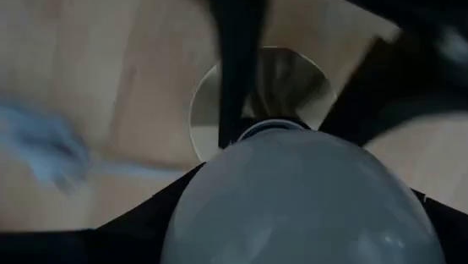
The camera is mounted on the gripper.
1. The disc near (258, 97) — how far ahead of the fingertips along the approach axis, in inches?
3.3 in
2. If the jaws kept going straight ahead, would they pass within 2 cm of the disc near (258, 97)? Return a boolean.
true
